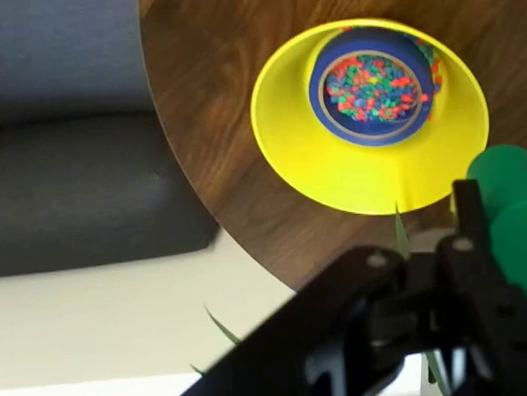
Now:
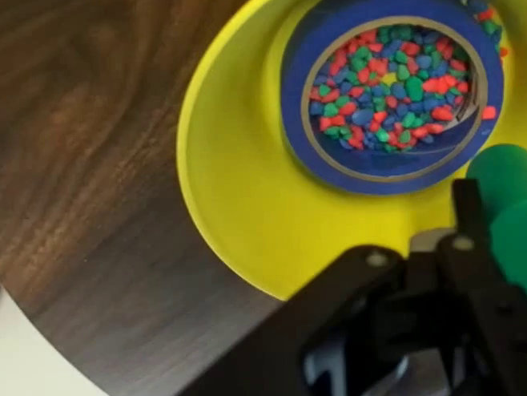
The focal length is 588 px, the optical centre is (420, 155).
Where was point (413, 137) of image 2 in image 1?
[393, 112]
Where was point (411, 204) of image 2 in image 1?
[397, 152]
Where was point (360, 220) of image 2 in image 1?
[368, 161]
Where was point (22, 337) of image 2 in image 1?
[233, 254]
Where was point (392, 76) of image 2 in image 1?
[374, 79]
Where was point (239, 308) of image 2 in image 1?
[320, 214]
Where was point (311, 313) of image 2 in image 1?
on the gripper
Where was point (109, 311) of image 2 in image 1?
[251, 212]
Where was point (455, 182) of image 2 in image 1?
on the gripper
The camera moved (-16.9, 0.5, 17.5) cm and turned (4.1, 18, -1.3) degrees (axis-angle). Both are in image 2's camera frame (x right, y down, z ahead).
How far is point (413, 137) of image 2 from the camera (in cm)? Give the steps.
Match in image 1: (393, 112)
Lens distortion: small
Without the rotation = (393, 112) rotated by (-4.1, -18, 1.3) degrees = (200, 150)
Parallax in x = 200 - 413 = -213 px
Pixels from centre = 200 - 420 = -220 px
Depth = (focal length * move right - pixels from centre * move ahead) / parallax = (588 * (-16.9) - (-220) * 17.5) / (-213) = (-9937.2 - (-3850)) / (-213) = -6087.2 / (-213) = 28.6 cm
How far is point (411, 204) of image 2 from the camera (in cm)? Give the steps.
Match in image 1: (397, 152)
Lens distortion: small
Without the rotation = (397, 152) rotated by (-4.1, -18, 1.3) degrees = (202, 193)
Parallax in x = 202 - 411 = -209 px
Pixels from centre = 202 - 420 = -218 px
Depth = (focal length * move right - pixels from centre * move ahead) / parallax = (588 * (-16.9) - (-218) * 17.5) / (-209) = (-9937.2 - (-3815)) / (-209) = -6122.2 / (-209) = 29.3 cm
